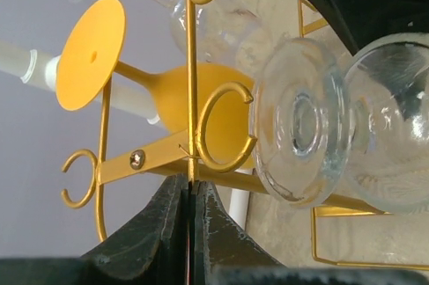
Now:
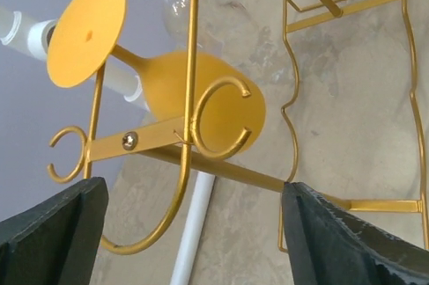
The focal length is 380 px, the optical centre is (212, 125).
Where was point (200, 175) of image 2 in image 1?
[234, 192]
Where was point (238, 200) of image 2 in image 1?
[276, 212]
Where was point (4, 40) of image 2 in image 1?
[24, 79]
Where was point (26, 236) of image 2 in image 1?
on the gripper
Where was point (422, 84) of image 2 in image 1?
out of view
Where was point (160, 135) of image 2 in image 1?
[166, 150]
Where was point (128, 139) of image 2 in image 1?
[135, 158]
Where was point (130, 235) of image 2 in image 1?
hidden
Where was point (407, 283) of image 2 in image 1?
on the gripper
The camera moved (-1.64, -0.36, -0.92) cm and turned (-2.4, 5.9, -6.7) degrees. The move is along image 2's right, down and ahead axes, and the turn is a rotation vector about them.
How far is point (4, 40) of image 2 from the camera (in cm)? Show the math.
Same point in image 1: (24, 79)
Lens distortion: small
Corrected for the turn = (24, 79) rotated by (2.4, -5.9, 6.7) degrees = (-21, 34)
Parallax in x = -21 - 4 = -25 px
Pixels from centre = -21 - 212 = -233 px
Depth = (focal length × move right - pixels from centre × move ahead) / parallax = (380 × (-1.64) - (-233) × (-0.92)) / (-25) = (-623.2 - 214.36) / (-25) = -837.56 / (-25) = 33.5 cm
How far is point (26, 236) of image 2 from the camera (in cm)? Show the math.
Same point in image 1: it moves with the camera, so can't triangulate
Estimated depth ≈ 8.6 cm
